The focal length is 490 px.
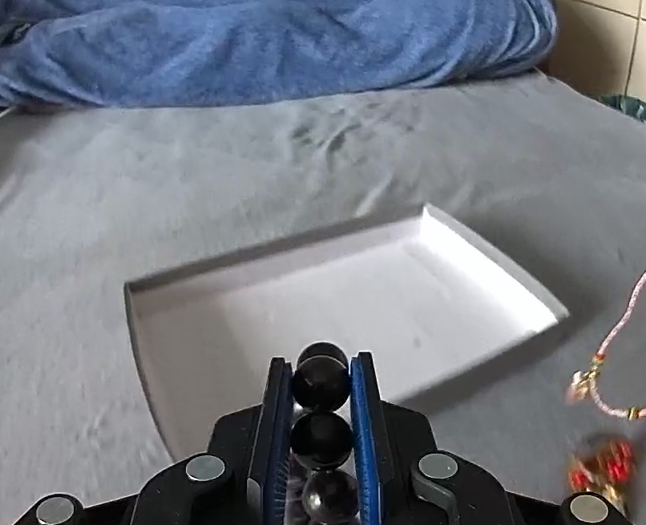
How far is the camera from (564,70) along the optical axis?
5.190 feet

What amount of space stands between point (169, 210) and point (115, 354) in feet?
0.708

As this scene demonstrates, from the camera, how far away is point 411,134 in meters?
0.717

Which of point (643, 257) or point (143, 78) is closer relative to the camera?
point (643, 257)

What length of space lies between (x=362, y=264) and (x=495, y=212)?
19.2cm

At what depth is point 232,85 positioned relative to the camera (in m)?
0.887

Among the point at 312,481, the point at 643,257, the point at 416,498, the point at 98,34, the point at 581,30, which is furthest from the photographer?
the point at 581,30

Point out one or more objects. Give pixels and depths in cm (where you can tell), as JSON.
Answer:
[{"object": "shallow white tray", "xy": [244, 285], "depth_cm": 41.2}, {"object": "black bead bracelet", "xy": [321, 462]}, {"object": "blue blanket", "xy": [260, 10], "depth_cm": 88.6}]

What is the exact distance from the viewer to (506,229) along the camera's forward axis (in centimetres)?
49.9

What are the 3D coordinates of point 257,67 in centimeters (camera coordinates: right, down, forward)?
(-12.5, -37.2, 88.9)

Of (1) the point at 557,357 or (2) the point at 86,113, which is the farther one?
(2) the point at 86,113

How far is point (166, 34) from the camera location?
2.819 feet

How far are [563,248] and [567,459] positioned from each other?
0.261m

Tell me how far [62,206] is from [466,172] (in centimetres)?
50.7

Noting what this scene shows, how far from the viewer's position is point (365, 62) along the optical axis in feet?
3.026

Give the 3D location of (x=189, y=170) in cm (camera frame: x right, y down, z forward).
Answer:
(-16.9, -11.7, 60.5)

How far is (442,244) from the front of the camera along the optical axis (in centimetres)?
45.6

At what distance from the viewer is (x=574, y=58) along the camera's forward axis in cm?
151.7
